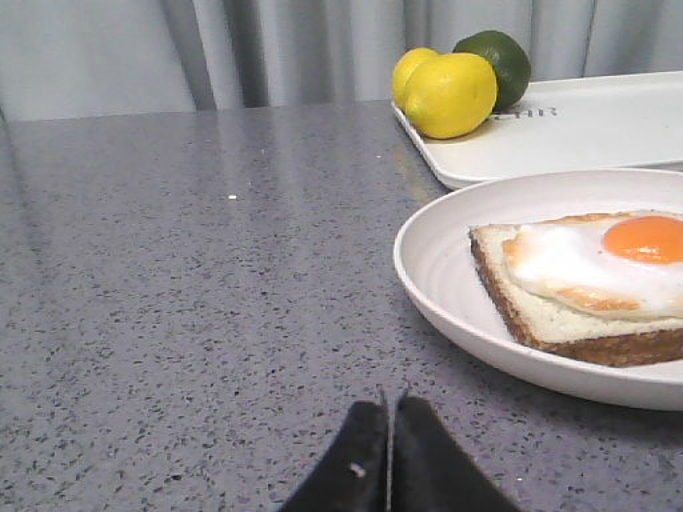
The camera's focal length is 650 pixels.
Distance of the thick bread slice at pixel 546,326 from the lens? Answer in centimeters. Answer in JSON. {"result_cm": 24.0}
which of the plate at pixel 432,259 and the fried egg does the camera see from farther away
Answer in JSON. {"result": "plate"}
